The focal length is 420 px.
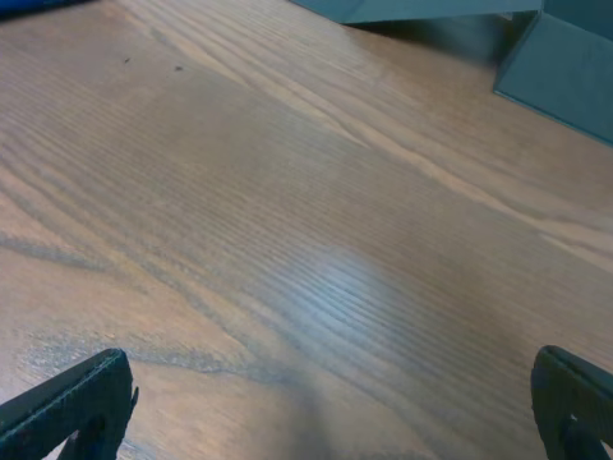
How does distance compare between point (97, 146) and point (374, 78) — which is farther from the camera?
point (374, 78)

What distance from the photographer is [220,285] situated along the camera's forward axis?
8.83 inches

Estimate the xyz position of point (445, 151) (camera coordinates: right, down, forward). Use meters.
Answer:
(0.111, -0.063, 0.327)

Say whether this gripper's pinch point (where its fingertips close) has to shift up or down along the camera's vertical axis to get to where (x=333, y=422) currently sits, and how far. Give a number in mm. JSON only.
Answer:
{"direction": "down", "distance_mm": 56}

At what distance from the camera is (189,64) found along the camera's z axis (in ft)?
1.071

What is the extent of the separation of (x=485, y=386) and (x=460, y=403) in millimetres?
19

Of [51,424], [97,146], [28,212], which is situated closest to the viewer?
[51,424]

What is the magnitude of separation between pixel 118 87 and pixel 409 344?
26.0cm

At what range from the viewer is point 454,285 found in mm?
253

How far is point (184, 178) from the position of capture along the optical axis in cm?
26.1

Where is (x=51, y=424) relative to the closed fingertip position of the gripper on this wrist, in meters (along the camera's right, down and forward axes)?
(-0.047, -0.002, -0.024)

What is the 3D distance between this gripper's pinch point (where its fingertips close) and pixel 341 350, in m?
0.125

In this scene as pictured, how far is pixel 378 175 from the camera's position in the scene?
11.66 inches

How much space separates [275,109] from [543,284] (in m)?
0.227

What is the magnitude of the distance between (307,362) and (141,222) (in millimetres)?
120

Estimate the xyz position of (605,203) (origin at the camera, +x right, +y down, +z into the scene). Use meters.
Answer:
(0.248, -0.022, 0.330)

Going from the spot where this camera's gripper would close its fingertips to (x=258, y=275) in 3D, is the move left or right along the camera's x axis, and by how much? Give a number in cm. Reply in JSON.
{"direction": "left", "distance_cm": 3.1}

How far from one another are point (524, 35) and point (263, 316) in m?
0.338

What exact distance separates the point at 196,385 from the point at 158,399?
0.054 ft

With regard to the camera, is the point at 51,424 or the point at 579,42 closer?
the point at 51,424

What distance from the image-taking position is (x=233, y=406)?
0.191 metres

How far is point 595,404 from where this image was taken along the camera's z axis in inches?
2.78

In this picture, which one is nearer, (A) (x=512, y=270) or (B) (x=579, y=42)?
(A) (x=512, y=270)

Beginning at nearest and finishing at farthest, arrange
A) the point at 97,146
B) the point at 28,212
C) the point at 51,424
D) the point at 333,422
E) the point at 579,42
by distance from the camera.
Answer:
1. the point at 51,424
2. the point at 333,422
3. the point at 28,212
4. the point at 97,146
5. the point at 579,42

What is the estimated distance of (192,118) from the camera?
0.293 metres

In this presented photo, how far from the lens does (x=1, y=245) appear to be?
215mm

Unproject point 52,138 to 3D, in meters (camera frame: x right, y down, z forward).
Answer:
(-0.155, -0.056, 0.260)
